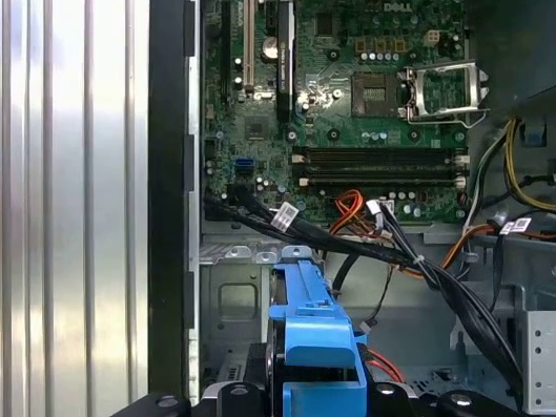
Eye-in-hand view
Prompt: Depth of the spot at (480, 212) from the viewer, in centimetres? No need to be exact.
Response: 40 centimeters.

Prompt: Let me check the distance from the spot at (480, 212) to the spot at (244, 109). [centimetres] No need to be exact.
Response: 24 centimeters.

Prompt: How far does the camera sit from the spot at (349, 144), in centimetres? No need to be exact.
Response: 39 centimeters.

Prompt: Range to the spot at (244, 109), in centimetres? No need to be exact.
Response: 39 centimeters.

